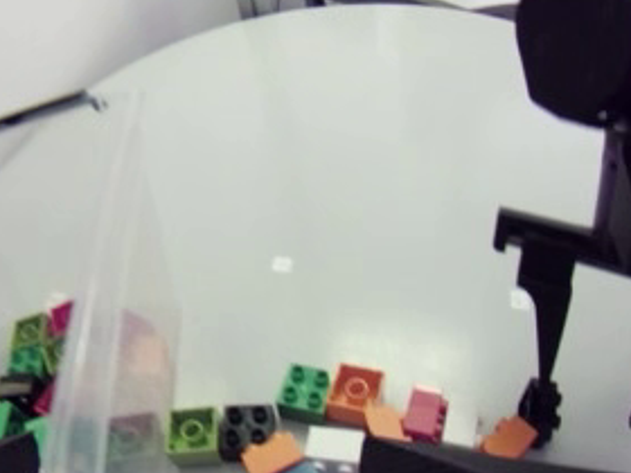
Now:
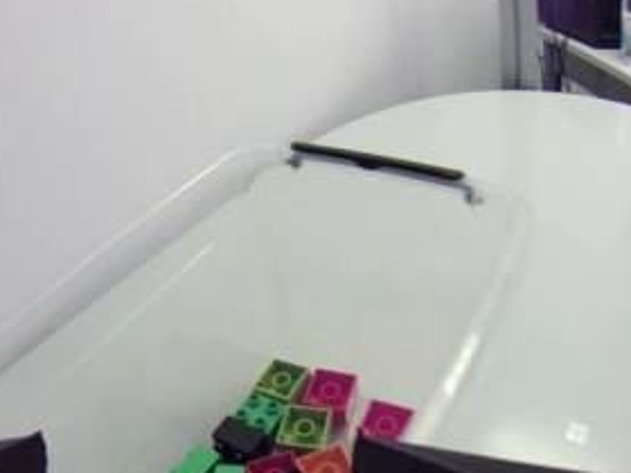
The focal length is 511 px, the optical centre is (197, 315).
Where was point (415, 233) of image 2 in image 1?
[68, 141]
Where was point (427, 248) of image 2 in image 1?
[79, 150]
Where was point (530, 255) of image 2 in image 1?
[241, 147]
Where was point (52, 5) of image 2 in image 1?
out of view
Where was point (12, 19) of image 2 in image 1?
out of view
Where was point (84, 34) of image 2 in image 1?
out of view
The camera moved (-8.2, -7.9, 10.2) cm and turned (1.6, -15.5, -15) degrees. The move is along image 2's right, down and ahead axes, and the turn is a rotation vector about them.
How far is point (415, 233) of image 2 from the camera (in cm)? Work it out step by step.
In image 1: (68, 141)
Lens distortion: too large to triangulate
Estimated depth ~ 25.8 cm
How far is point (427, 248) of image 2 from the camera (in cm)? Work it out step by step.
In image 1: (79, 150)
Lens distortion: too large to triangulate
Estimated depth ~ 25.8 cm
